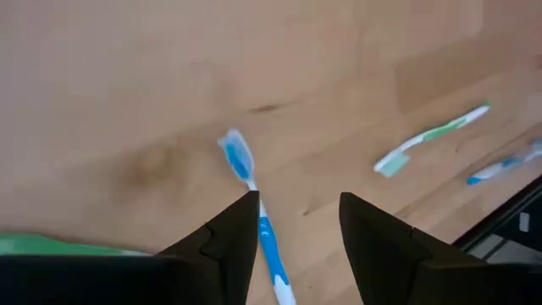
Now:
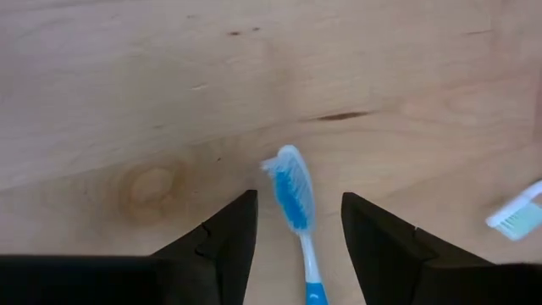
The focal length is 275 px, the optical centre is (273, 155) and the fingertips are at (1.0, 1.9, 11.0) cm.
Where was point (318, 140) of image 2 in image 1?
[252, 124]
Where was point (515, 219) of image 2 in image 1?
[389, 164]
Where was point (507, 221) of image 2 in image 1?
[384, 166]
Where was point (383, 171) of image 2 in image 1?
[298, 141]
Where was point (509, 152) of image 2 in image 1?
[383, 123]
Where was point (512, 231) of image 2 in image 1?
[387, 172]
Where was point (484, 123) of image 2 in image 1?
[362, 106]
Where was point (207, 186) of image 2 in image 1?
[186, 158]
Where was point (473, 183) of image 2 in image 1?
[361, 144]
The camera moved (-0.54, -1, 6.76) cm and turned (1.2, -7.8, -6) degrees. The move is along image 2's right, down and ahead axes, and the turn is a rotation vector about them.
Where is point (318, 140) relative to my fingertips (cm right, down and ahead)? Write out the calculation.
Match in image 1: (252, 124)
Lens distortion: small
Without the rotation = (252, 124) rotated by (-1.2, 7.8, 6) degrees = (292, 130)
Shift in x = 292 - 318 = -26 px
Pixels from centre = 292 - 273 = 19 px
Depth = (focal length * move right - pixels from centre * move ahead) / shift = (275 * (-0.54) - 19 * 6.76) / (-26) = (-148.5 - 128.44) / (-26) = -276.94 / (-26) = 10.7 cm
Right of the camera = (x - centre x) * depth / focal length = (318 - 273) * 10.7 / 275 = 1.8 cm
Down from the camera = (y - centre y) * depth / focal length = (140 - 155) * 10.7 / 275 = -0.6 cm
From the fingertips = (right, down, depth) - fingertips = (1.8, -0.6, 10.7) - (1.0, 1.9, 11.0) = (0.8, -2.5, -0.3) cm
Between the fingers? no
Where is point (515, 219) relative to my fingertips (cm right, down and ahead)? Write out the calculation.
Match in image 1: (389, 164)
Lens distortion: small
Without the rotation = (389, 164) rotated by (-1.2, 7.8, 6) degrees = (434, 186)
Shift in x = 434 - 515 = -81 px
Pixels from centre = 434 - 273 = 161 px
Depth = (focal length * move right - pixels from centre * move ahead) / shift = (275 * (-0.54) - 161 * 6.76) / (-81) = (-148.5 - 1088.36) / (-81) = -1236.86 / (-81) = 15.3 cm
Right of the camera = (x - centre x) * depth / focal length = (515 - 273) * 15.3 / 275 = 13.5 cm
Down from the camera = (y - centre y) * depth / focal length = (219 - 155) * 15.3 / 275 = 3.6 cm
From the fingertips = (right, down, depth) - fingertips = (13.5, 3.6, 15.3) - (1.0, 1.9, 11.0) = (12.5, 1.7, 4.3) cm
Between the fingers? no
